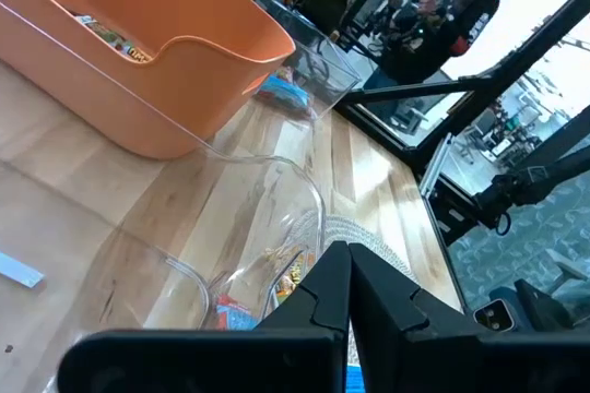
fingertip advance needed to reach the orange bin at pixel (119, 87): 14.7cm
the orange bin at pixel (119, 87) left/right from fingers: 14.4cm left
